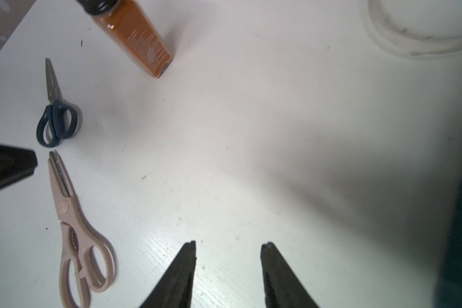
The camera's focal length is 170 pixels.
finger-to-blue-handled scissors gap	0.326 meters
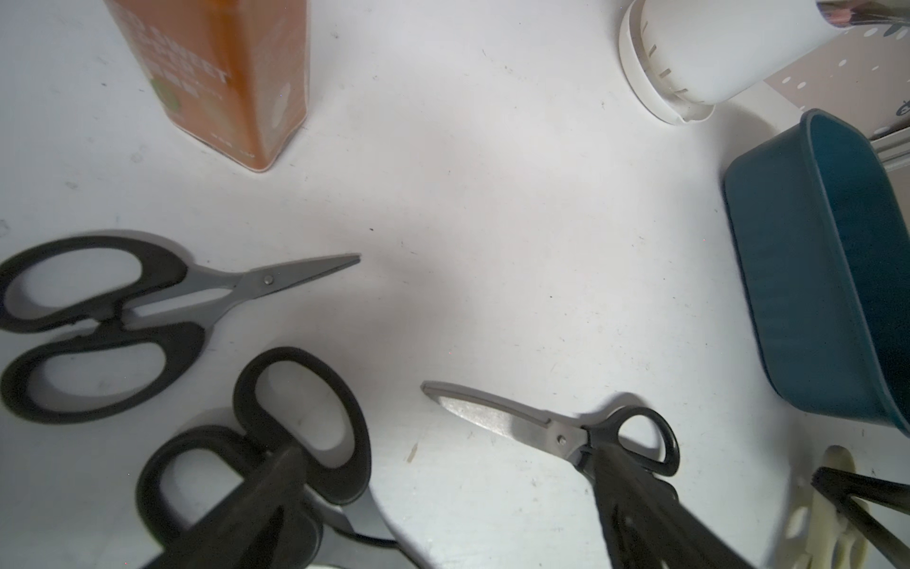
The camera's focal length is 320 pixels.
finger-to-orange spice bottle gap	0.127 meters
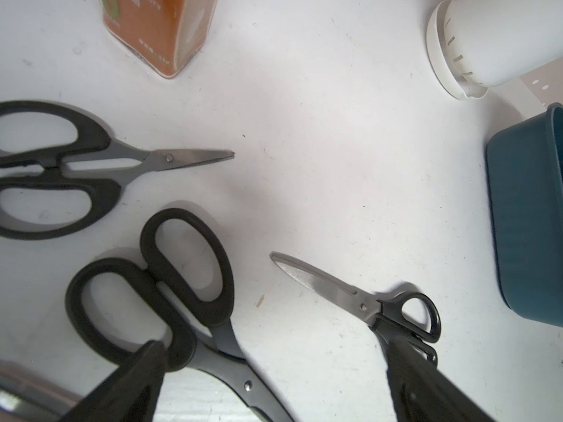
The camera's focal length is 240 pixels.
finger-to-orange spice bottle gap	0.143 meters
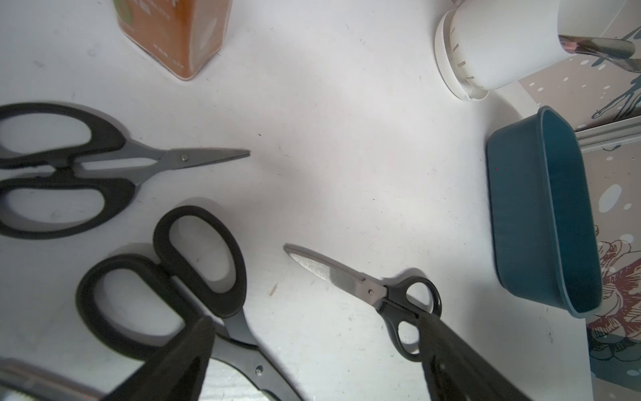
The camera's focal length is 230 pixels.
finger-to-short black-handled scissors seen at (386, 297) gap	0.119 meters
